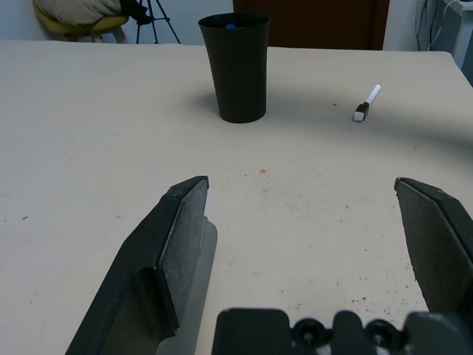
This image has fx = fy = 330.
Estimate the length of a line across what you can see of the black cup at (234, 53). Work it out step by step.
Physical span ≈ 12.9 cm
Opposite edges: (234, 13), (234, 122)
Apparent span = 122 - 13 = 109 px
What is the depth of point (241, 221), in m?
0.26
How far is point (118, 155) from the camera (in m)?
0.35
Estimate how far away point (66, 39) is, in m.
1.50
